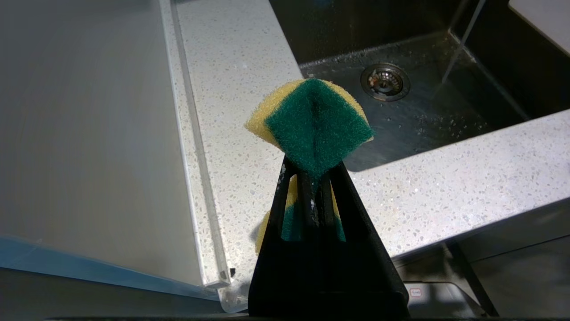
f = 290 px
The breadth of the round drain at column 384, row 81 is about 12 cm.
